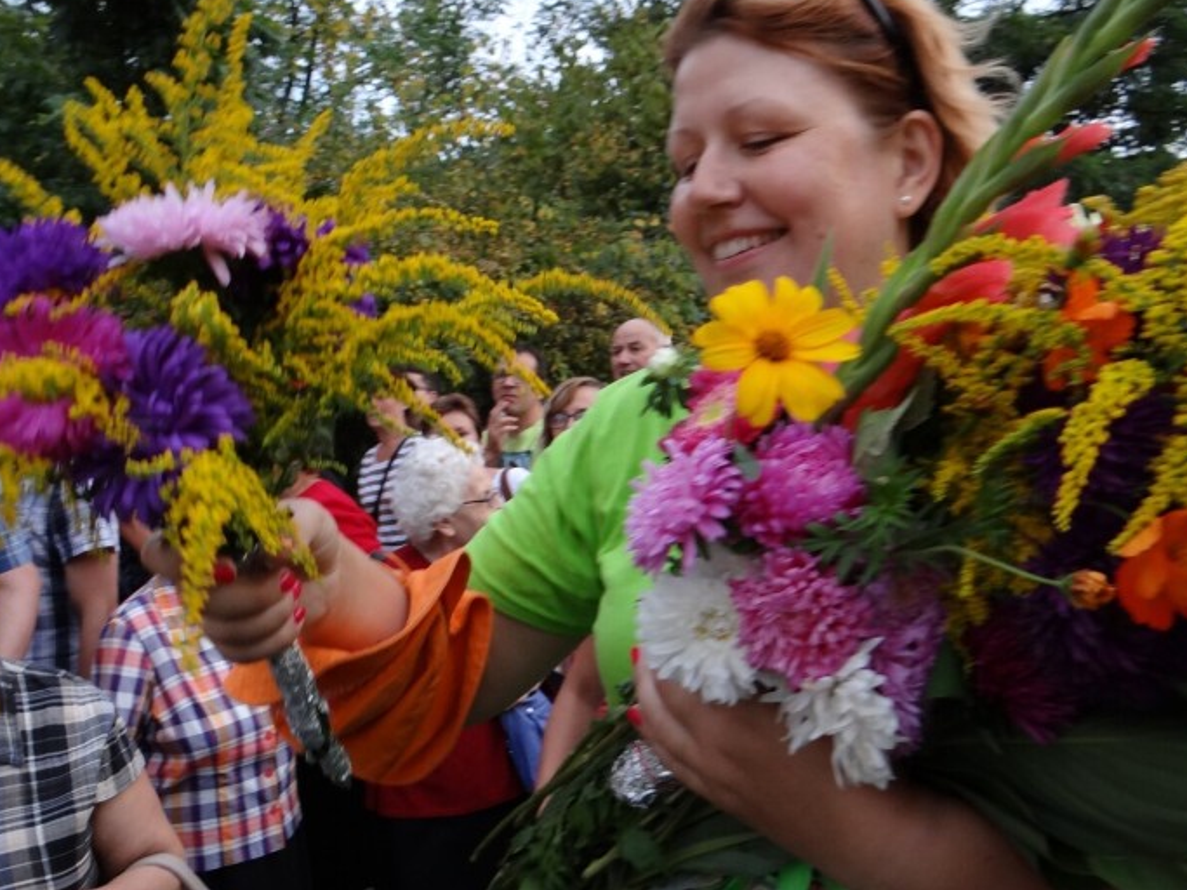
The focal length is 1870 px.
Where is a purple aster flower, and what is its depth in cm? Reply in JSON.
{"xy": [164, 419], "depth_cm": 111.8}
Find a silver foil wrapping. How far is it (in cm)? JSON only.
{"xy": [310, 715], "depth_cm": 134.9}
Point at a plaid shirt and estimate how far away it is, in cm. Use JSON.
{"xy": [197, 734], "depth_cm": 249.3}
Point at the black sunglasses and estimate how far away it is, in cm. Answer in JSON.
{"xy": [876, 9], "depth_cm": 139.7}
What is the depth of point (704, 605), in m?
1.163
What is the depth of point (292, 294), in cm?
118.4
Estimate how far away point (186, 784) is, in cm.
253.6
